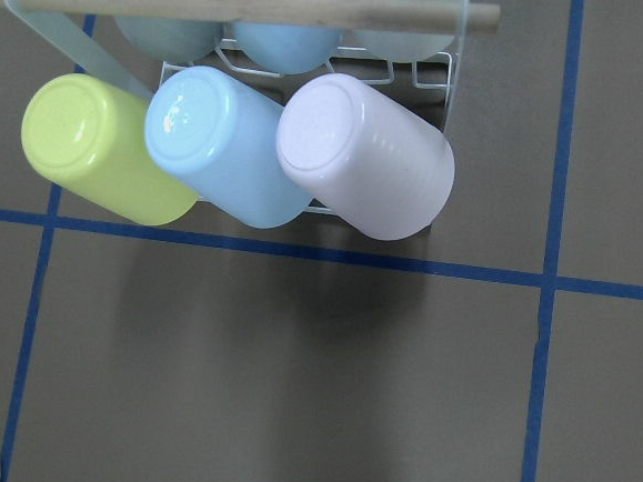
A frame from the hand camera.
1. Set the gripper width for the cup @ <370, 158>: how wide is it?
62 mm.
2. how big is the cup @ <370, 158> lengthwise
101 mm.
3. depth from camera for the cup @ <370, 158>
242 mm.
